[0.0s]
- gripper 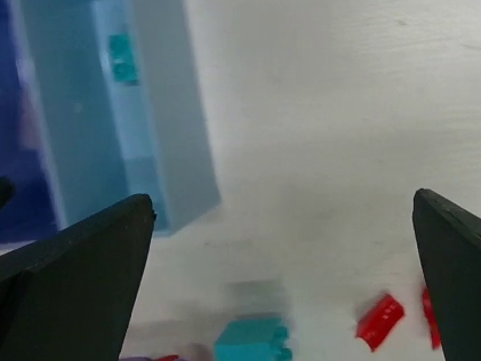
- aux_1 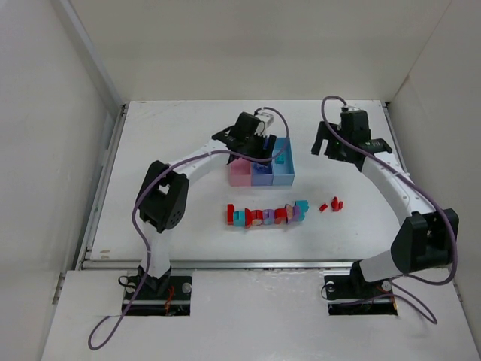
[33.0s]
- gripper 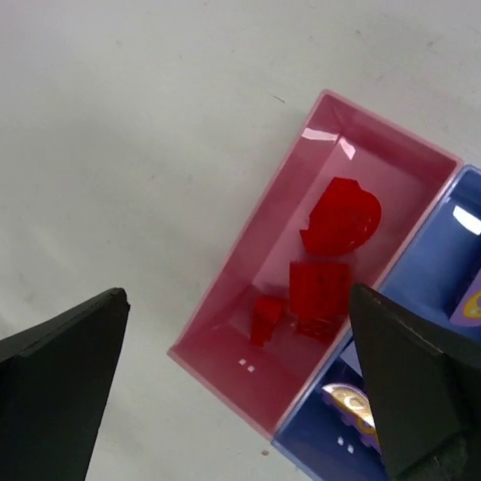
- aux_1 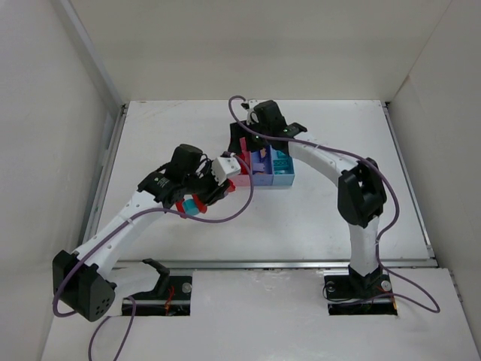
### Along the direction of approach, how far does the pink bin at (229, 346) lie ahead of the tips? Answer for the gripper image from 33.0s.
3.4 centimetres.

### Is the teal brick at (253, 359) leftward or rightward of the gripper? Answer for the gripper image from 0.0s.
Left.

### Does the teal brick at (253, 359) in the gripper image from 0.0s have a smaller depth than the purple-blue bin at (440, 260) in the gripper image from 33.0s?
No.

